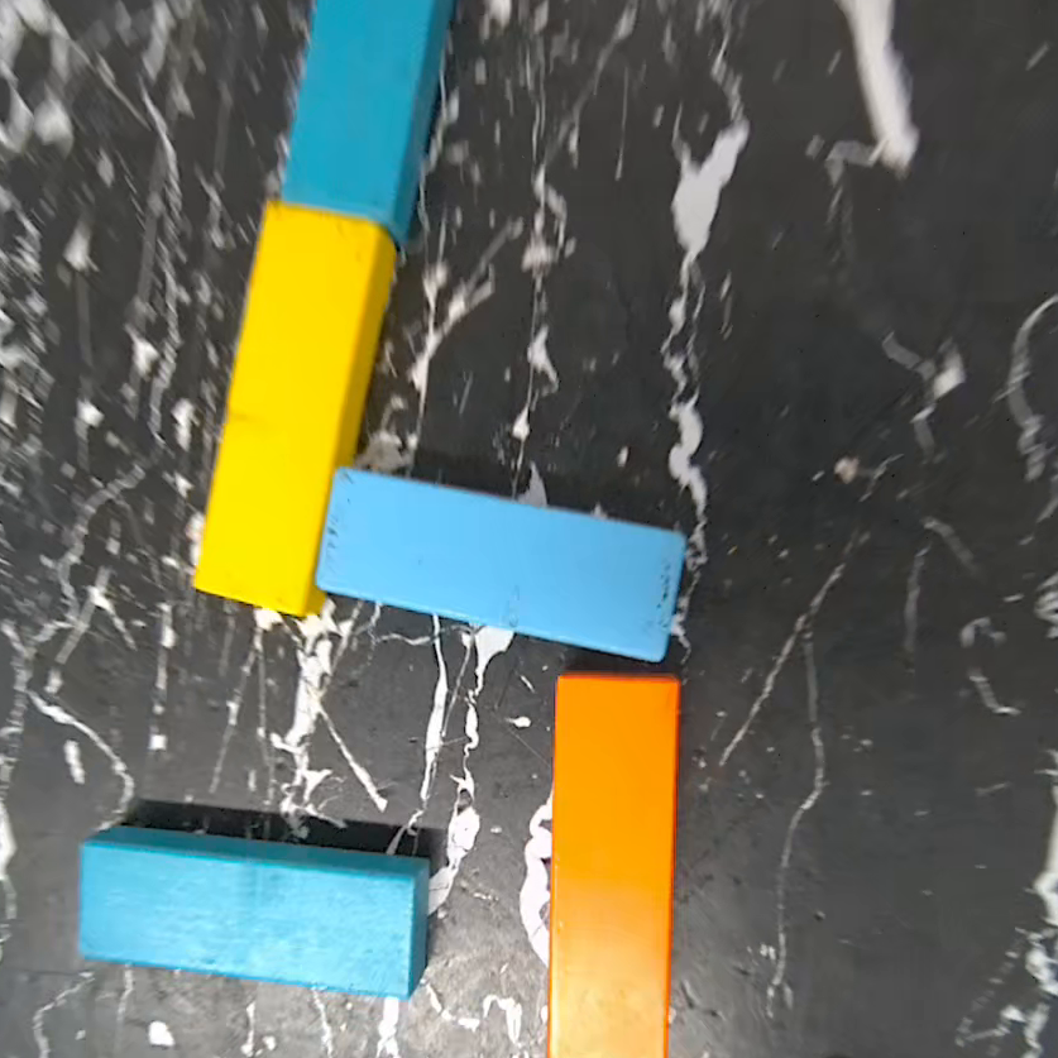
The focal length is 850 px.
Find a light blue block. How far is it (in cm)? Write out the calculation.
Position in the image: (565, 575)
Opposite edges: (326, 528), (675, 599)
Apparent size = sqrt((675 - 326)^2 + (599 - 528)^2) = 356 px
Actual size ≈ 8.5 cm
Distance from the camera = focal length * actual size / apparent size = 850 * 8.5 / 356 = 20.3 cm
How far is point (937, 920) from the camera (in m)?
0.205
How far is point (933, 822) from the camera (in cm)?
20.4
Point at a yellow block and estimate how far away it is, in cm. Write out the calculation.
Position in the image: (321, 276)
Opposite edges: (227, 396), (359, 423)
Apparent size = sqrt((359 - 227)^2 + (423 - 396)^2) = 135 px
Actual size ≈ 3.3 cm
Distance from the camera = focal length * actual size / apparent size = 850 * 3.3 / 135 = 20.8 cm
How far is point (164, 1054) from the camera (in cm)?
23.5
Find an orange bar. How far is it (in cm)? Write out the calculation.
Position in the image: (616, 713)
Opposite edges: (552, 873), (671, 876)
Apparent size = sqrt((671 - 552)^2 + (876 - 873)^2) = 119 px
Actual size ≈ 2.8 cm
Distance from the camera = focal length * actual size / apparent size = 850 * 2.8 / 119 = 20.0 cm
